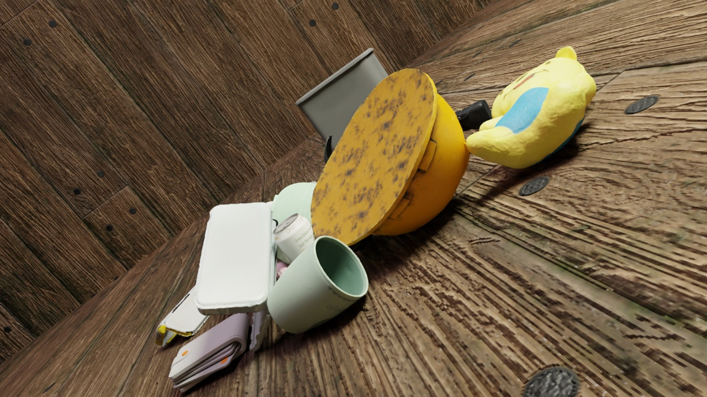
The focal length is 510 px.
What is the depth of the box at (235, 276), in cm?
71.6
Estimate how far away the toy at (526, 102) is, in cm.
64.7
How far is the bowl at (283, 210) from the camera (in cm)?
85.0
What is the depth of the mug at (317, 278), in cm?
61.1
